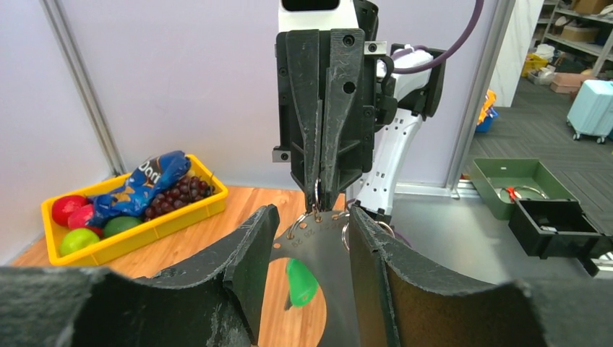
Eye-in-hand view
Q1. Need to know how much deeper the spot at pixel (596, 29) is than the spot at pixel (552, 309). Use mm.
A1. 4261mm

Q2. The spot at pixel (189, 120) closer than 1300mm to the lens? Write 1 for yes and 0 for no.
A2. 1

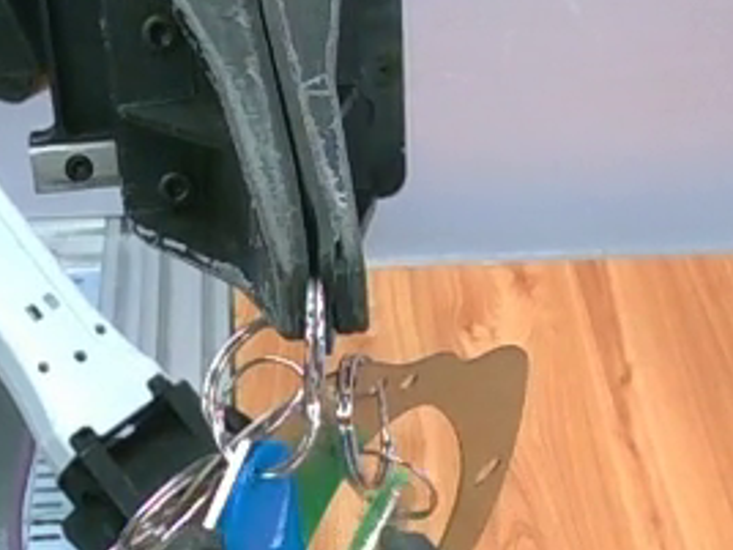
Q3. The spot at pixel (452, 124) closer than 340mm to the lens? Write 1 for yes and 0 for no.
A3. 0

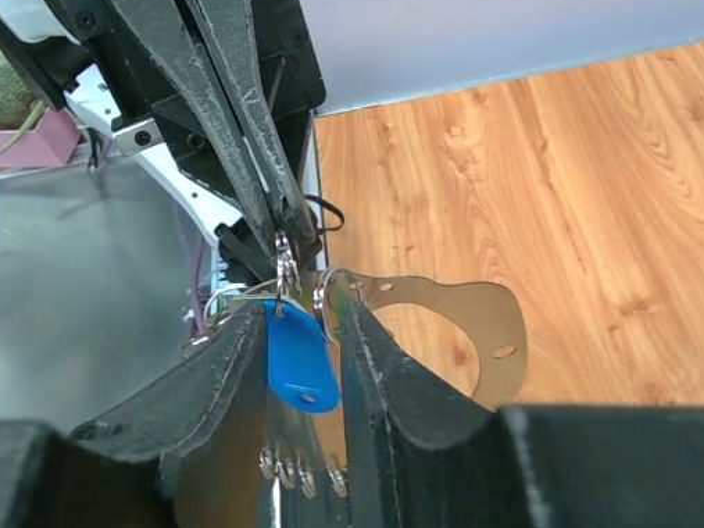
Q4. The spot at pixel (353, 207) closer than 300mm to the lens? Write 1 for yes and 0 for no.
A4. 0

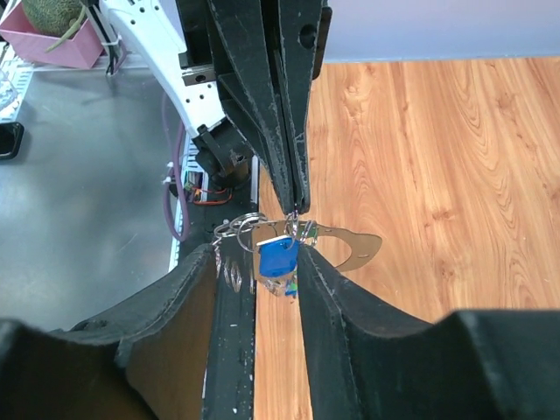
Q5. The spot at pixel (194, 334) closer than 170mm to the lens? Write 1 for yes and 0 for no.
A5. 1

